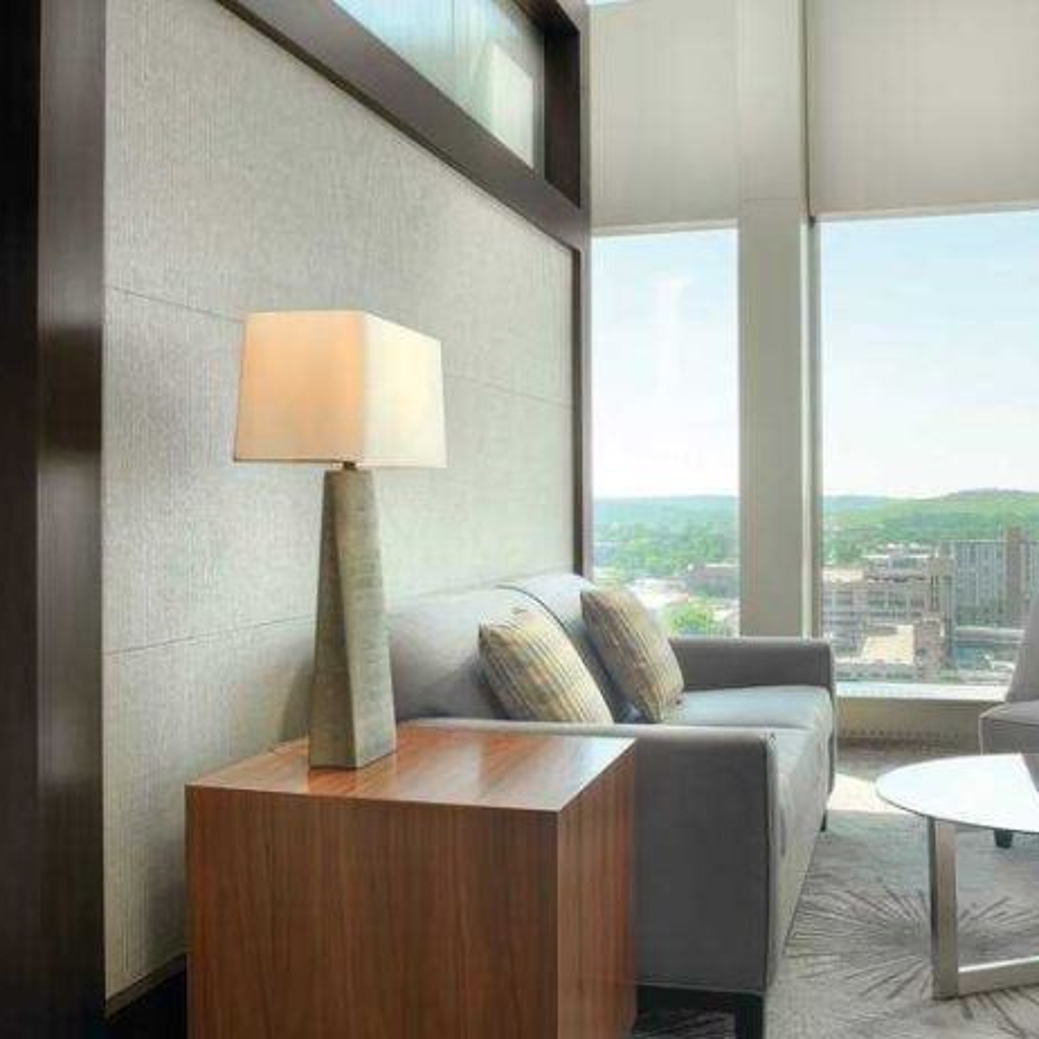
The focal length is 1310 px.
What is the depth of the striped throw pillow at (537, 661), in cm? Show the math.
Opposite edges: (479, 627), (614, 722)
Real size: about 33.1 cm
Size in pixels = sqrt((614 - 479)^2 + (722 - 627)^2) = 165 px
Depth = focal length * real size / size in pixels = 1310 * 33.1 / 165 = 262.8 cm
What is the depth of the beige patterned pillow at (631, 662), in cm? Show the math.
Opposite edges: (607, 586), (665, 721)
Real size: about 37.8 cm
Size in pixels = sqrt((665 - 607)^2 + (721 - 586)^2) = 147 px
Depth = focal length * real size / size in pixels = 1310 * 37.8 / 147 = 336.9 cm
